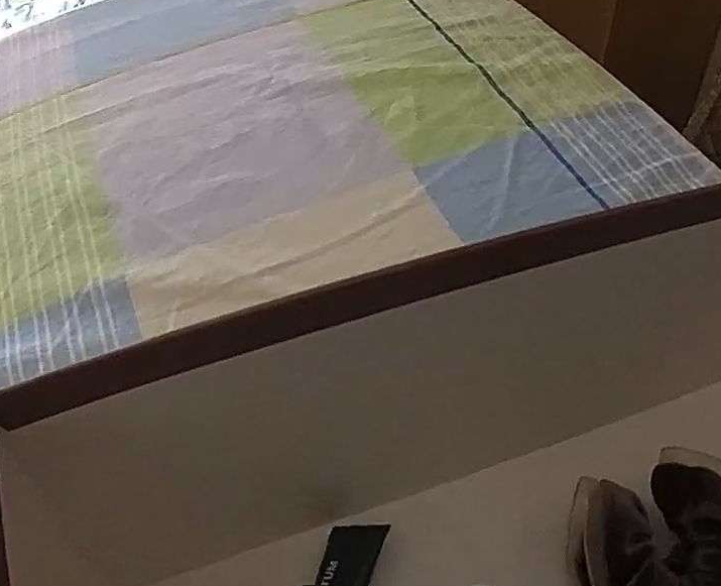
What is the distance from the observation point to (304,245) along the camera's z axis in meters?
0.333

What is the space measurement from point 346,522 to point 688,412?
0.448 feet

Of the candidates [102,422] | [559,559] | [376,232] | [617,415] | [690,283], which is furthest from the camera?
[376,232]

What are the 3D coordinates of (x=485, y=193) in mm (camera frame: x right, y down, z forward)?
(58, -48, 352)

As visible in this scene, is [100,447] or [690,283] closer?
[100,447]

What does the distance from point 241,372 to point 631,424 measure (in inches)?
6.41

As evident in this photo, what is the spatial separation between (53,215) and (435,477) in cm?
23.3

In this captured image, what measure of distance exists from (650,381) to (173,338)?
0.557 feet

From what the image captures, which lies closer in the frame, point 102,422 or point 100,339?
point 102,422

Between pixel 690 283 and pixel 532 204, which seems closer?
pixel 690 283

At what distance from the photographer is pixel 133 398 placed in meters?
0.160

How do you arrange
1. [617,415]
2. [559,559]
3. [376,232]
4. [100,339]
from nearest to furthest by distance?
[559,559]
[617,415]
[100,339]
[376,232]

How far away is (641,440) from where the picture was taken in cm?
25.9

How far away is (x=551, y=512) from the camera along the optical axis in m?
0.242

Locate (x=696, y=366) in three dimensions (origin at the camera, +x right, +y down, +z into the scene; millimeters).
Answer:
(122, 24, 255)

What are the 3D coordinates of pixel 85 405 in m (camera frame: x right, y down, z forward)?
(-0.061, 0.023, 0.156)

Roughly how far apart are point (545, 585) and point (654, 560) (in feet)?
0.139

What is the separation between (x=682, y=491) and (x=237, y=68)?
1.112 feet

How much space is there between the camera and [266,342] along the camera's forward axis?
6.45 inches

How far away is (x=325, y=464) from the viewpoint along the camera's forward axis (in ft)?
0.691

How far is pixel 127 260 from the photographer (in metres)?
0.331

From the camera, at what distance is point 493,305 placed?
18.2 centimetres

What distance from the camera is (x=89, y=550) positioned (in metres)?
0.195
